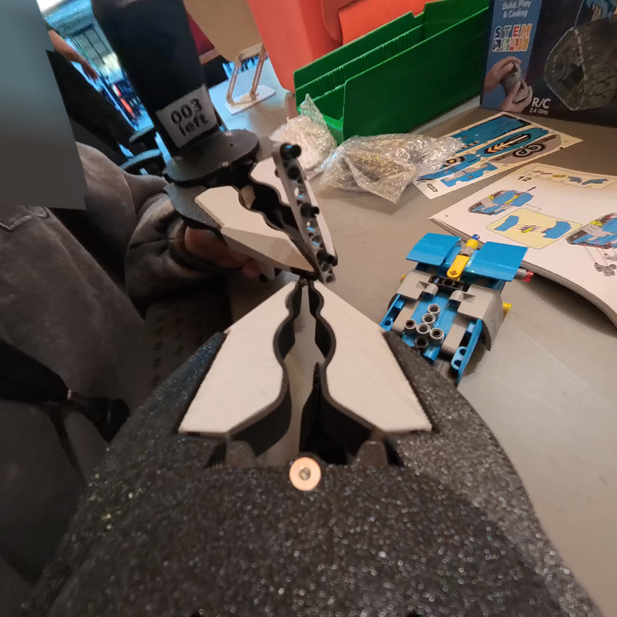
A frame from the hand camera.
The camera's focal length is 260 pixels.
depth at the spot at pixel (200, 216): 16.2 cm
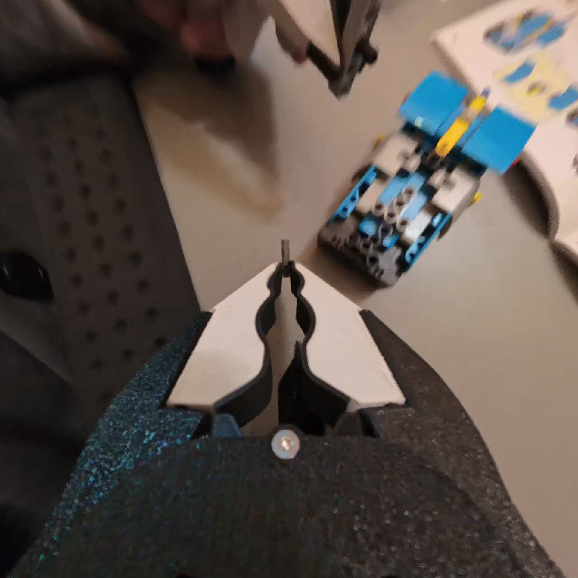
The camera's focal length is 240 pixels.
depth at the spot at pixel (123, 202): 18.0 cm
